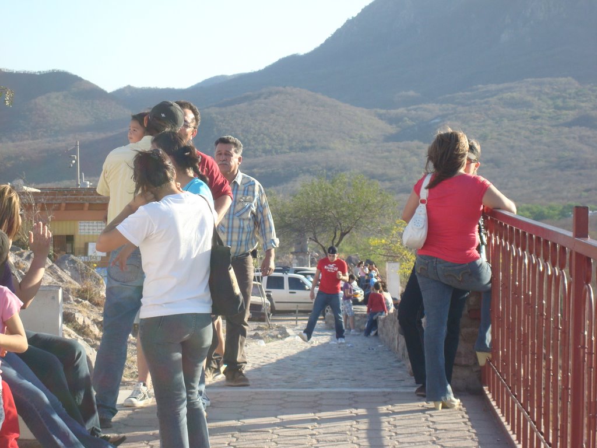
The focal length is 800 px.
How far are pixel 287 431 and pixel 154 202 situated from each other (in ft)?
5.60

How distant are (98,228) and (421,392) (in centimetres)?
3412

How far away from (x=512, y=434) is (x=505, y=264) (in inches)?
36.0

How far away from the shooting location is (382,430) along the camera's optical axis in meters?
4.52

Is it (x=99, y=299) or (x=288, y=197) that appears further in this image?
(x=288, y=197)

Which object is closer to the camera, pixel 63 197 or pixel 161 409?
pixel 161 409

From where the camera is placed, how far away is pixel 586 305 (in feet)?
9.48

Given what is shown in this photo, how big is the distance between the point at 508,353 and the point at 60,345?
2.43 m

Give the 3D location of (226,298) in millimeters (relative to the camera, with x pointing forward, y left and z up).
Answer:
(3691, 333, -343)

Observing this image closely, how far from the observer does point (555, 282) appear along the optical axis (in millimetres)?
3287

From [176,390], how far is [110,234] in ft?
2.46

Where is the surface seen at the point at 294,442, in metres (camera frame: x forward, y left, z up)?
(4.34, 0.02, -1.19)

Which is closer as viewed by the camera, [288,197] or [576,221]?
[576,221]

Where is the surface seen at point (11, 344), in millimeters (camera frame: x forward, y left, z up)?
(3402, 1223, -513)

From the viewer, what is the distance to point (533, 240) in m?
3.77

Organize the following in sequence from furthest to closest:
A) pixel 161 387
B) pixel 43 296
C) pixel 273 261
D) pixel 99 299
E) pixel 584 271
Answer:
pixel 99 299, pixel 273 261, pixel 43 296, pixel 161 387, pixel 584 271

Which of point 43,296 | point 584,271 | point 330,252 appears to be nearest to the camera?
point 584,271

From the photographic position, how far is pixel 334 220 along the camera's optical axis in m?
59.8

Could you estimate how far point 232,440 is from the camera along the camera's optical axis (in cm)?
439

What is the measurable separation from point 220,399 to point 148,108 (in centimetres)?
208

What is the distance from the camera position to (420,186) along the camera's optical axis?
498cm

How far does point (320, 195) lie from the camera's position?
60.2 metres

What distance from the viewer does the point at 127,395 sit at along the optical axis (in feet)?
17.4
